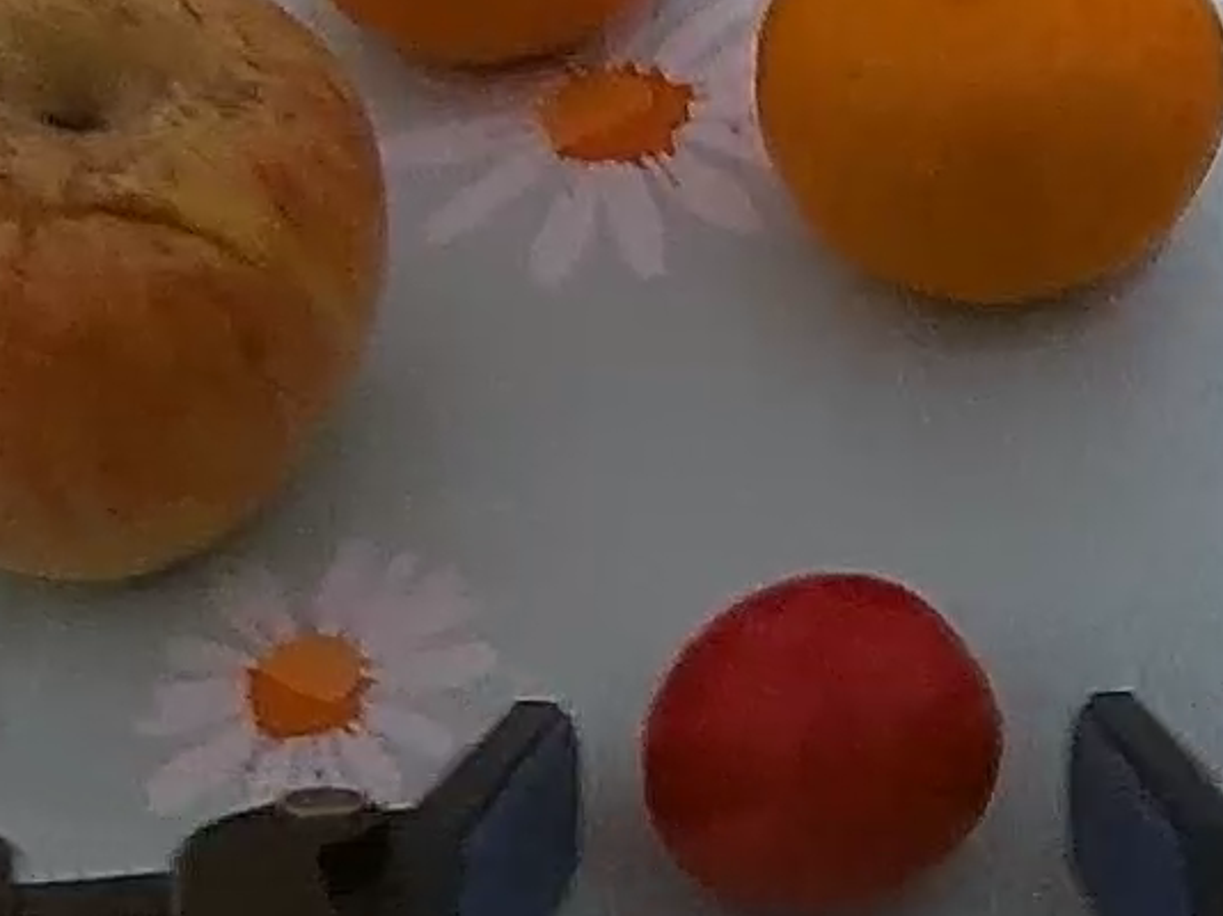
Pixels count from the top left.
### Photographed from the same distance, which would take up fewer pixels in the image, the small red fruit at <821, 743> or the wrinkled apple?
the small red fruit

### If the photo were flipped upside down, which of the small red fruit at <821, 743> or the wrinkled apple would end up nearer the top edge?
the small red fruit

### In a y-up frame laid over the photo, is the y component of the offset vector from the small red fruit at <821, 743> toward the wrinkled apple negative or positive?
positive

### Which side of the wrinkled apple, left or right, should a spoon go if it must sit between the wrinkled apple and the small red fruit at <821, 743> in the picture?
right

### In a horizontally flipped copy of this photo, which side would the wrinkled apple be on compared with the small red fruit at <821, 743>, left or right?
right

### Would the claim that the small red fruit at <821, 743> is smaller than the wrinkled apple be incorrect for the real objects?
no

